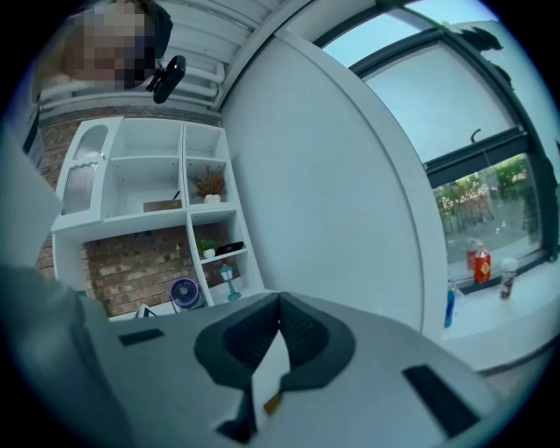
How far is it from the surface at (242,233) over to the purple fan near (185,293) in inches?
17.4
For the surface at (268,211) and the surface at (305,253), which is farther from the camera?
surface at (268,211)
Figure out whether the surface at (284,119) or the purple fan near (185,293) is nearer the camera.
purple fan near (185,293)
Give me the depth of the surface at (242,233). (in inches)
28.3
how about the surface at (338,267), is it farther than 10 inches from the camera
yes
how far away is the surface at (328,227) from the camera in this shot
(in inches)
21.9
